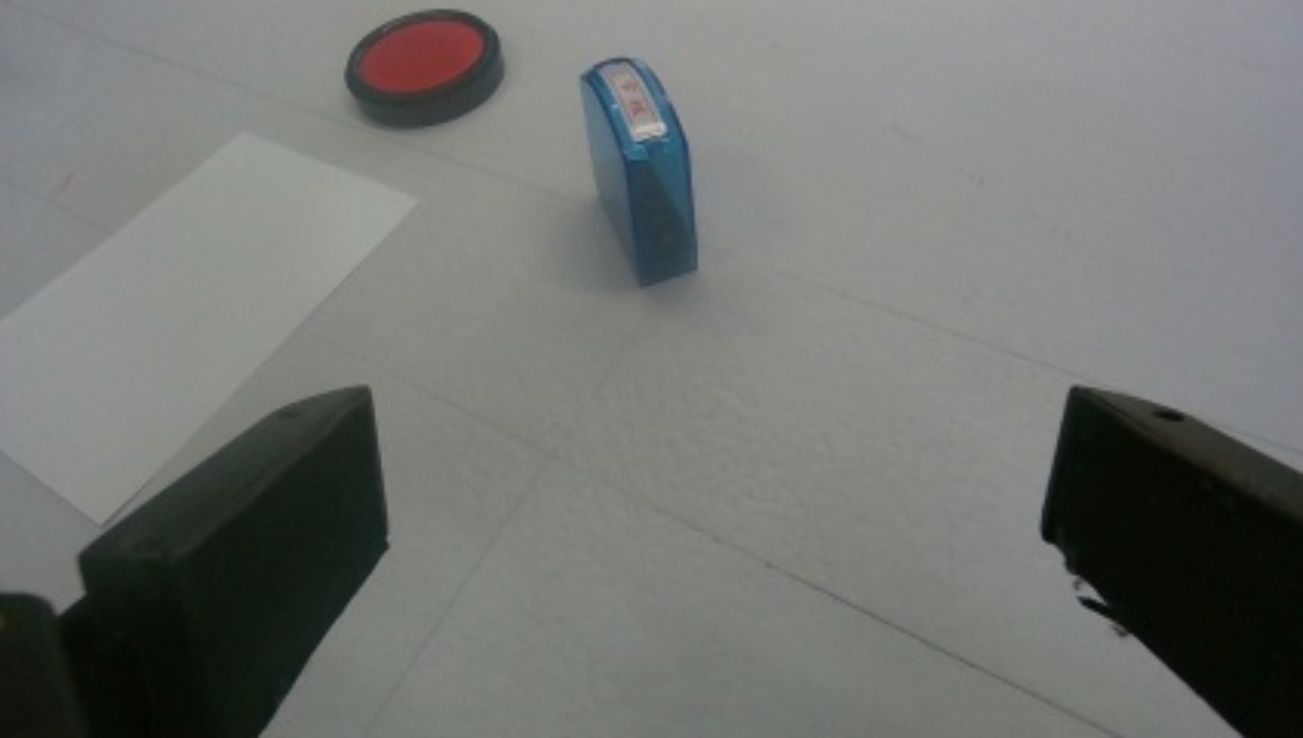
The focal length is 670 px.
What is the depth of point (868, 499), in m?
0.182
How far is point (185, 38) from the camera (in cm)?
34.1
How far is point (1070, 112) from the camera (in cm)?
25.4
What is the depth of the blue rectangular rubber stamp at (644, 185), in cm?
20.5
